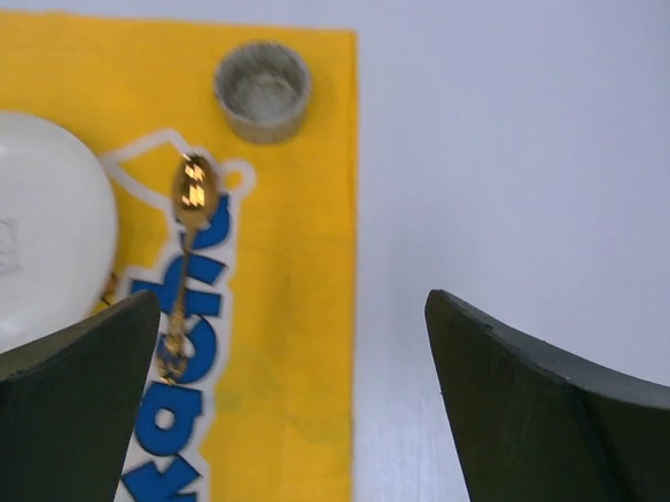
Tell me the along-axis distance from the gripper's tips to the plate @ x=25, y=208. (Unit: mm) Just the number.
156
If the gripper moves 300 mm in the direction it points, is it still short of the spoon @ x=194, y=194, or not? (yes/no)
No
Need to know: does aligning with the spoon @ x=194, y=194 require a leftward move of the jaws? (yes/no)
Yes
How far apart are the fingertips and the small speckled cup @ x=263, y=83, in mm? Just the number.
264
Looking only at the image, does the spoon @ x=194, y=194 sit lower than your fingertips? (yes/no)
No
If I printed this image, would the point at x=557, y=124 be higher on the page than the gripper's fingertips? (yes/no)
Yes
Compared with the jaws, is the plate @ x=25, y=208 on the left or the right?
left
